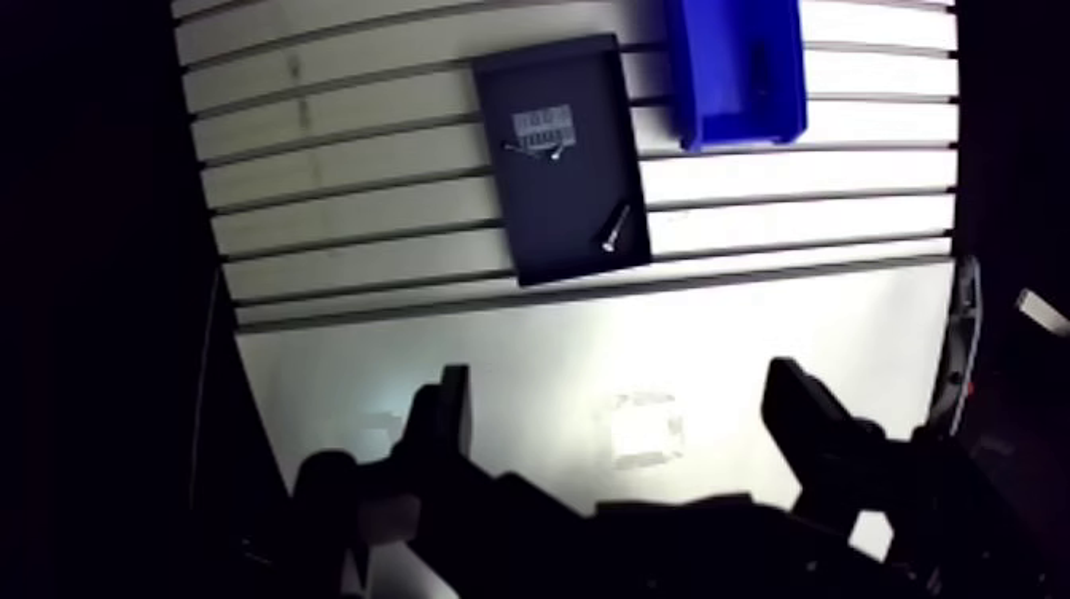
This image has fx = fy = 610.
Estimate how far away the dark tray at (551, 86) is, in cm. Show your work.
Physical size ~ 12.7 cm
Edge pixels: (495, 172), (635, 147)
Size in the image = sqrt((635 - 495)**2 + (172 - 147)**2) = 142 px
Depth = focal length * physical size / size in the image = 610 * 12.7 / 142 = 54.6 cm
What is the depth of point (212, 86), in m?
0.513
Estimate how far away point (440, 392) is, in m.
0.149
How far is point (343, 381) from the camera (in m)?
0.617
